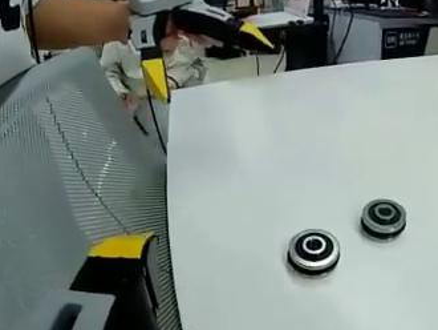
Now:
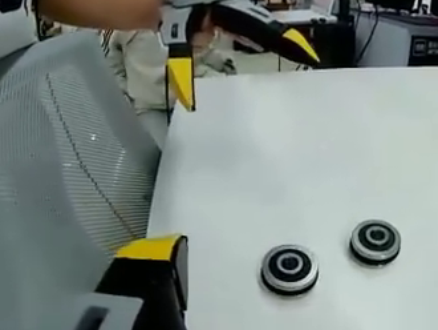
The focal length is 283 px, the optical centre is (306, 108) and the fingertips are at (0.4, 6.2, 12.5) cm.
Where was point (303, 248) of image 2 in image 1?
[323, 231]
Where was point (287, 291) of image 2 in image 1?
[313, 270]
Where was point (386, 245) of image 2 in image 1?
[394, 219]
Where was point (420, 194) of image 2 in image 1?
[415, 174]
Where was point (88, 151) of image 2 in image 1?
[97, 167]
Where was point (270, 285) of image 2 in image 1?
[296, 266]
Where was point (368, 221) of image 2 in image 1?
[375, 200]
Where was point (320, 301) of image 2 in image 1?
[343, 277]
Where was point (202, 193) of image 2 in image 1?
[201, 192]
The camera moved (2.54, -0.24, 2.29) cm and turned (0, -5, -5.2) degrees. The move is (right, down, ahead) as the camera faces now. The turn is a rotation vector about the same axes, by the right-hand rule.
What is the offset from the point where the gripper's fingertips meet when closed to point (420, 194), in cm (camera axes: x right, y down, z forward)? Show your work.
In image 1: (415, 174)
Lens distortion: too large to triangulate
Depth by eye ≈ 28.8 cm
Right of the camera ≈ 12.7 cm
Down from the camera ≈ 9.6 cm
Offset = (right, down, depth) - fingertips = (12.7, 9.6, 28.8) - (0.4, 6.2, 12.5) = (12.3, 3.4, 16.3) cm
Between the fingers? no
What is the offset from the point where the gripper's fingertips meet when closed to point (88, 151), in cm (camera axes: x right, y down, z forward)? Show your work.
In image 1: (97, 167)
Lens distortion: too large to triangulate
Depth by eye ≈ 21.4 cm
Right of the camera ≈ -21.4 cm
Down from the camera ≈ 4.1 cm
Offset = (right, down, depth) - fingertips = (-21.4, 4.1, 21.4) - (0.4, 6.2, 12.5) = (-21.8, -2.1, 8.9) cm
Between the fingers? no
